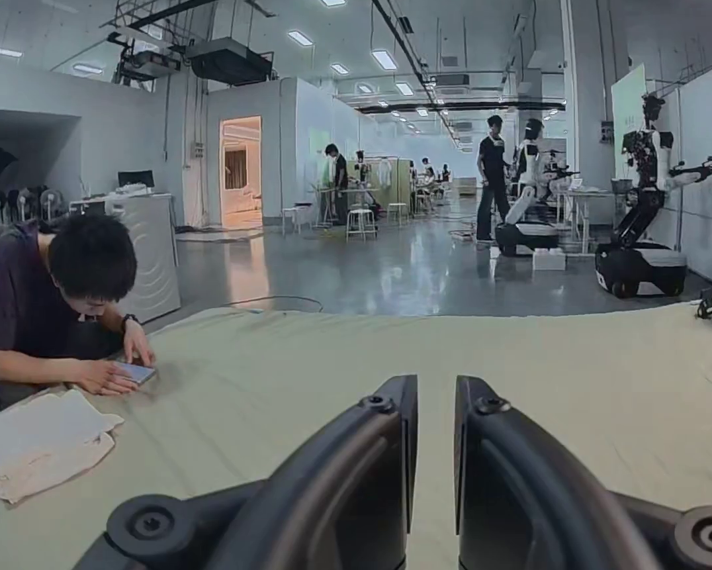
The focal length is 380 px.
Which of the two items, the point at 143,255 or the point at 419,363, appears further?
the point at 143,255

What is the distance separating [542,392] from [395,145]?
22.591 feet

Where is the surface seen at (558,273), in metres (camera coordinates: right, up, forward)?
(1.818, 0.061, 3.051)

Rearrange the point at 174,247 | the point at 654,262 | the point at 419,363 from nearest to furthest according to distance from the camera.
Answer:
the point at 419,363 → the point at 654,262 → the point at 174,247

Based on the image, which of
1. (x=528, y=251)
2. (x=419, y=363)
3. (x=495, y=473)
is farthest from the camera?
(x=528, y=251)

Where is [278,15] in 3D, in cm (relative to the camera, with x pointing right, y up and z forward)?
(-178.6, 505.6, 597.8)

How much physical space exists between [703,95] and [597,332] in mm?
2811

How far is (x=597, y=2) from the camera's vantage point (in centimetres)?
390.2

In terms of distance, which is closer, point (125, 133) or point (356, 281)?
point (356, 281)

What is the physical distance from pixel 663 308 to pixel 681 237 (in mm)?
2712

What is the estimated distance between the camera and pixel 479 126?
6.235 meters

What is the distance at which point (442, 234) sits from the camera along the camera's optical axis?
539.5cm

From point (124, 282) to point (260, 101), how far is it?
22.779 feet

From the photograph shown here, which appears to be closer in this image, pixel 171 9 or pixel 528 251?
pixel 528 251

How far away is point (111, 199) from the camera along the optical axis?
2.067 meters

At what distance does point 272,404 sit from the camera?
684mm

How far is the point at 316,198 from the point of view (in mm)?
6814

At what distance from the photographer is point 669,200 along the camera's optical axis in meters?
2.729

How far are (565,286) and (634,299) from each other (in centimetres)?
61.3

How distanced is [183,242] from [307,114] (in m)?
3.228

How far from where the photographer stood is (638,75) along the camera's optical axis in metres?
2.525

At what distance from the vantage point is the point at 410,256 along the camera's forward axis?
14.097 ft

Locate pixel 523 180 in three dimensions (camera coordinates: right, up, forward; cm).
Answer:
(179.8, 111.6, 364.7)
